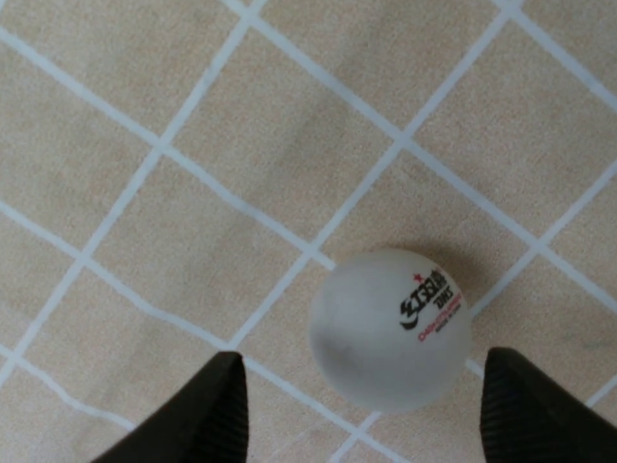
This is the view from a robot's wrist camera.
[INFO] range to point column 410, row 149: 15.6 centimetres
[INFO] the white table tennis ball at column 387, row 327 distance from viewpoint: 13.3 centimetres
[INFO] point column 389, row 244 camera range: 16.6 centimetres
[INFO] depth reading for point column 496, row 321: 17.3 centimetres
